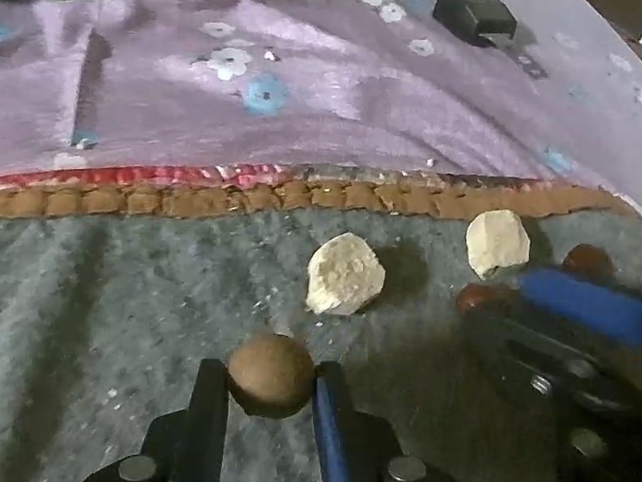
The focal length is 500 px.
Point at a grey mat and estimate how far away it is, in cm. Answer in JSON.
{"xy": [34, 362], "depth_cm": 14.4}
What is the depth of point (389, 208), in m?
0.192
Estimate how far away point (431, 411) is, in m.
0.151
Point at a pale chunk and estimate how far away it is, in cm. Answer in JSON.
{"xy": [346, 272], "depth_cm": 16.0}
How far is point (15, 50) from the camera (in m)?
0.251
